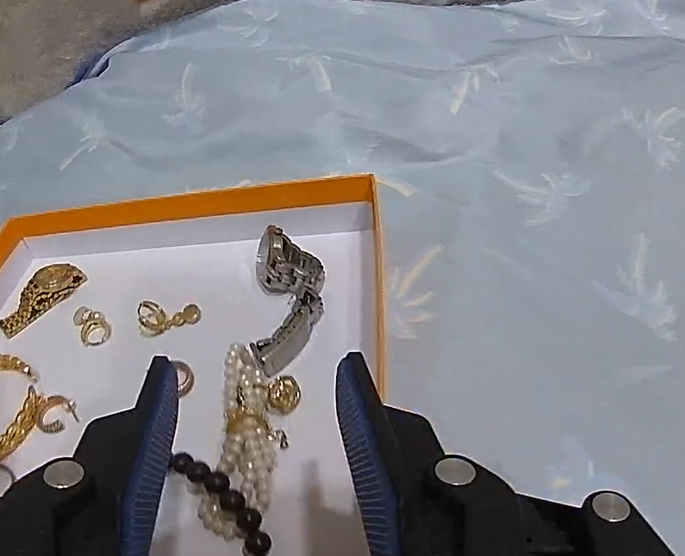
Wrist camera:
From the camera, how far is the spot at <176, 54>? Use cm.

35.0

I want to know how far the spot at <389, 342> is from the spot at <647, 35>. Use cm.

33.9

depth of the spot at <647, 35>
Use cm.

34.2

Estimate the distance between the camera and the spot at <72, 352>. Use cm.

22.1

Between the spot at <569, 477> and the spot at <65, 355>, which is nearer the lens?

spot at <569, 477>

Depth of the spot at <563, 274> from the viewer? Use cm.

21.9

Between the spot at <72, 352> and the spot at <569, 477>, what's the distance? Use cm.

21.0

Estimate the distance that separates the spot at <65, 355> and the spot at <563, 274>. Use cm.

22.5

